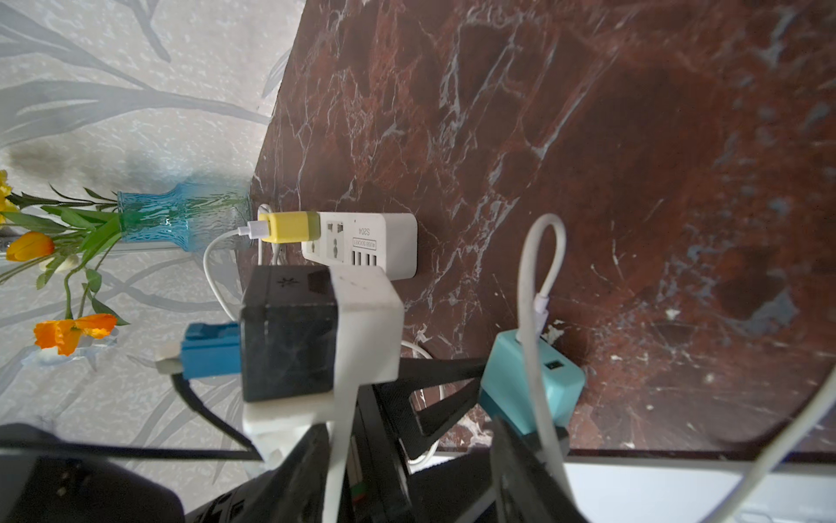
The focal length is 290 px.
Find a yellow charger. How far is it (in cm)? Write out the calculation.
Pixel: (294, 225)
Endpoints: (269, 228), (319, 226)
Span in the image = √((319 − 269)² + (228 − 226)²) = 50 px
Actual span ≈ 4.5 cm
Distance = focal length × actual span ÷ span in the image = 290 × 4.5 ÷ 50 = 26.1 cm
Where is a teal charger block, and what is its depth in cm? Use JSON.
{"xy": [506, 402], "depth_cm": 14.9}
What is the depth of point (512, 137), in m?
0.166
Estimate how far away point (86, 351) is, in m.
0.571
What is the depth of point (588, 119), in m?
0.137
